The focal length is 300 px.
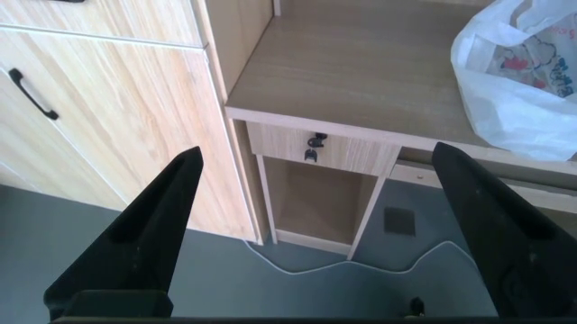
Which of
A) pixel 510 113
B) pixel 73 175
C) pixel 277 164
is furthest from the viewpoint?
pixel 73 175

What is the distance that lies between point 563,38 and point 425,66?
0.777 ft

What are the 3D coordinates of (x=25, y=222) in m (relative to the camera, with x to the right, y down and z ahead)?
(-1.096, 0.225, 1.211)

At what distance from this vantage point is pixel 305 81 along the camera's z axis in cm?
57.2

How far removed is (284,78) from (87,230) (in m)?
1.105

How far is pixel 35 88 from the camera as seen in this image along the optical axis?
610 millimetres

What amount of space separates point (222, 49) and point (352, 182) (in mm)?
777

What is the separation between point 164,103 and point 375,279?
902 millimetres

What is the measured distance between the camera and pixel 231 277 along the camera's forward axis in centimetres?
105.8

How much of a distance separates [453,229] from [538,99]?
2.837ft

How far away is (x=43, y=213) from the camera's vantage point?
123.6 cm

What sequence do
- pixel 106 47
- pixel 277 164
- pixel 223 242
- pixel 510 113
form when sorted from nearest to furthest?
pixel 510 113 → pixel 106 47 → pixel 277 164 → pixel 223 242

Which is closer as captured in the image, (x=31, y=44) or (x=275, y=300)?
(x=31, y=44)

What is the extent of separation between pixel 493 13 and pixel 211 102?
52.0 cm

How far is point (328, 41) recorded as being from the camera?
648 mm

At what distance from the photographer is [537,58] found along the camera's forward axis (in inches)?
22.21

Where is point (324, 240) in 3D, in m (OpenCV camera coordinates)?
(0.128, 0.249, 1.004)

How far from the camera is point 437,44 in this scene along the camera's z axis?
0.635 metres

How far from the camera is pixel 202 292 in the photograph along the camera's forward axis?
1.031 m

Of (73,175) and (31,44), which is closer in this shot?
(31,44)

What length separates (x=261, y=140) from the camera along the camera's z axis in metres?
0.608

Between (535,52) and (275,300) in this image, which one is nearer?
(535,52)

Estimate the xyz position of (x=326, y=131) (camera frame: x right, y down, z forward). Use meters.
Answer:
(0.072, -0.066, 0.523)
